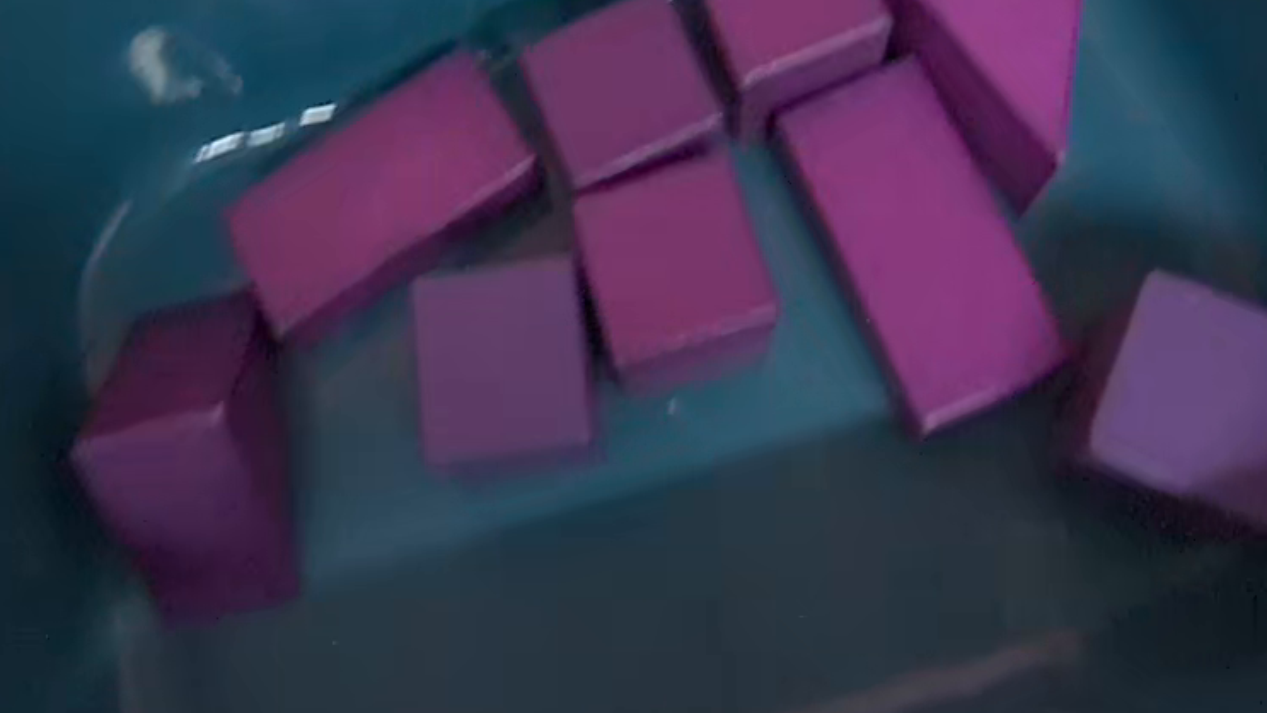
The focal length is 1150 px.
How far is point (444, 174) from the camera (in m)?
0.222
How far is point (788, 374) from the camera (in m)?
0.213
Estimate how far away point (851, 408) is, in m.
0.210
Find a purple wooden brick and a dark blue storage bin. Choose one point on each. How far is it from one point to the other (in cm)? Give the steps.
Purple wooden brick: at (926, 253), depth ≈ 20.2 cm
Dark blue storage bin: at (836, 623), depth ≈ 19.9 cm
Offset across the image ≈ 6.2 cm
Depth offset = 20.2 - 19.9 = 0.3 cm
Straight-line distance = √(offset across the image² + depth offset²) = √(6.2² + 0.3²) = 6.2 cm
